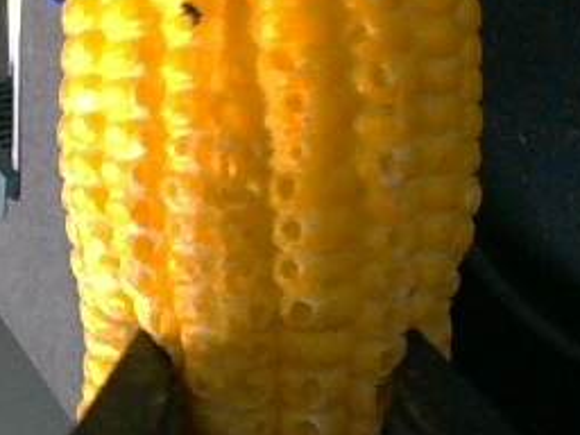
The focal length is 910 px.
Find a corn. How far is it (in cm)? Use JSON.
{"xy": [273, 121], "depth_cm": 8.3}
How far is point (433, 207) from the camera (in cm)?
8.9
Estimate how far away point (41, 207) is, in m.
0.57
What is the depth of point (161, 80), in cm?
8.6
